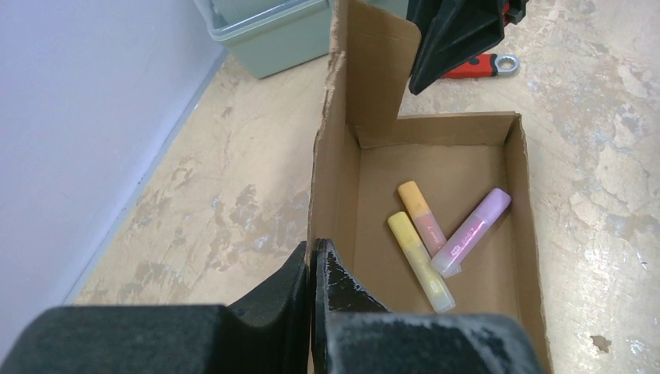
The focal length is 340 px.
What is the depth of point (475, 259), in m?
0.366
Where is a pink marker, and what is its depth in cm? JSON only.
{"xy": [445, 261], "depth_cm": 35.4}
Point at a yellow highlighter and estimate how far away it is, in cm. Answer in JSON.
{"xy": [418, 257], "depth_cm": 37.1}
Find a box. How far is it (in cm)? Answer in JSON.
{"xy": [459, 152], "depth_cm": 41.3}
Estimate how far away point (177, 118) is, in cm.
58.2
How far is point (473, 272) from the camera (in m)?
0.362
